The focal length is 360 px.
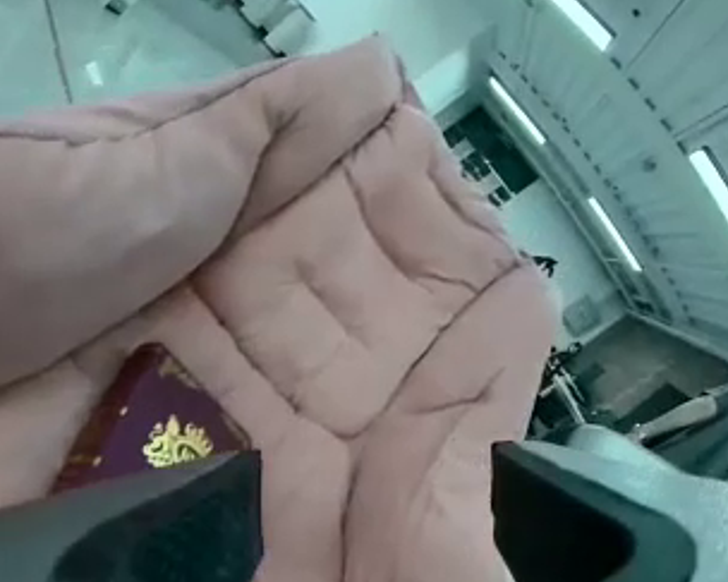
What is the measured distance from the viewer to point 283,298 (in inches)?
20.22

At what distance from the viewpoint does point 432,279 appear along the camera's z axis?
0.61 metres

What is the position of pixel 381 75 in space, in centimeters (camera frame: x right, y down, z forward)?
(2.7, -33.9, 51.5)

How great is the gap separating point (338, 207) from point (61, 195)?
0.41 m

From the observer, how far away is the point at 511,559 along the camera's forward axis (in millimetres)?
76

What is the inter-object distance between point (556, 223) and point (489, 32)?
278.6 cm

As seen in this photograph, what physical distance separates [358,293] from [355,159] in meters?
0.21

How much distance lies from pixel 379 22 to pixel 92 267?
5125mm

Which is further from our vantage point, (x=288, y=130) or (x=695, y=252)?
(x=695, y=252)

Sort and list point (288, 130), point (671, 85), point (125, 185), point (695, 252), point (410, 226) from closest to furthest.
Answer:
point (125, 185)
point (288, 130)
point (410, 226)
point (671, 85)
point (695, 252)

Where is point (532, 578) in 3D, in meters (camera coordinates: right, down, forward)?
(0.039, 0.067, 0.067)

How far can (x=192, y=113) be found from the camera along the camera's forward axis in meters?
0.31

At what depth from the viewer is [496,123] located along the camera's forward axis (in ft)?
15.56

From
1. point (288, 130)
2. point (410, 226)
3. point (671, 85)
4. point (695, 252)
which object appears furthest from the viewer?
point (695, 252)

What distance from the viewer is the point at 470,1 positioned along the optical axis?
372.6cm

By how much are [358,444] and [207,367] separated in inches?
9.86

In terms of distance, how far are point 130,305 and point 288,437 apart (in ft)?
0.90

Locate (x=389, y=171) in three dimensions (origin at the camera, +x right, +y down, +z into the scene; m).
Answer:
(0.040, -0.193, 0.564)

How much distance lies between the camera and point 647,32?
6.304 feet

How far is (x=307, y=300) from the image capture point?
54.4 centimetres

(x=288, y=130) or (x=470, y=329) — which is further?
(x=470, y=329)

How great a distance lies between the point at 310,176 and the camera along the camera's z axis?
0.50m

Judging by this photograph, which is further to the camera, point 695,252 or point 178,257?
point 695,252
